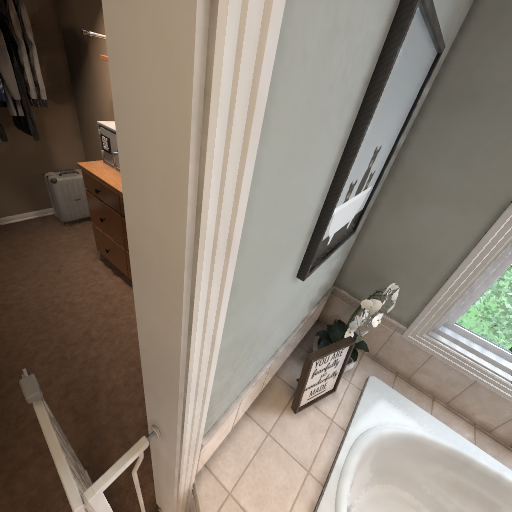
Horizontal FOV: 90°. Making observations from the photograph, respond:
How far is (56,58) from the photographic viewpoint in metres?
2.327

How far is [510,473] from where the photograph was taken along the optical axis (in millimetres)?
1144

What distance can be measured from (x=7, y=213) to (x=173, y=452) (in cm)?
315.1

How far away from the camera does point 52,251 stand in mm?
2418

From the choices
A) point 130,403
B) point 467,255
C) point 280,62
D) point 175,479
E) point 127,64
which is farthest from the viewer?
point 130,403

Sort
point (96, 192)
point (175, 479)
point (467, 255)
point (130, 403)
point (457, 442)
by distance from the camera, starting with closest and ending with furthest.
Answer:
1. point (175, 479)
2. point (467, 255)
3. point (457, 442)
4. point (130, 403)
5. point (96, 192)

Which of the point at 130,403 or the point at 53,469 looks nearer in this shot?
the point at 53,469

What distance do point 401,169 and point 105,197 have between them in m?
1.915

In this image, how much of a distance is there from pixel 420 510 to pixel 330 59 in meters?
1.947

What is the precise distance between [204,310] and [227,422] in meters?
0.782

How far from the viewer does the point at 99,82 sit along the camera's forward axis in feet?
7.270

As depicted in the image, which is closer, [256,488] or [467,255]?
[256,488]

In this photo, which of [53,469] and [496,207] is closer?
[496,207]

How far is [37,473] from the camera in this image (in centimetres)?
120.9

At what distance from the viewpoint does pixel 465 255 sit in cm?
110.5

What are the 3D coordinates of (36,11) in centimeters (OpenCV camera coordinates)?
(-180.6, -201.2, 210.1)

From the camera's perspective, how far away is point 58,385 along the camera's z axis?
1.523 m

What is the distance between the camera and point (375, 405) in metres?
1.278

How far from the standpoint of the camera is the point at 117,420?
4.724ft

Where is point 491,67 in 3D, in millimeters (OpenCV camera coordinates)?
(801, -641, 868)

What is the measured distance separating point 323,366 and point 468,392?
0.822 metres

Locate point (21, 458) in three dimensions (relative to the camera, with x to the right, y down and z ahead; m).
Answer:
(-1.138, 0.983, 1.239)

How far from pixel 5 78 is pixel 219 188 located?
2.585 meters
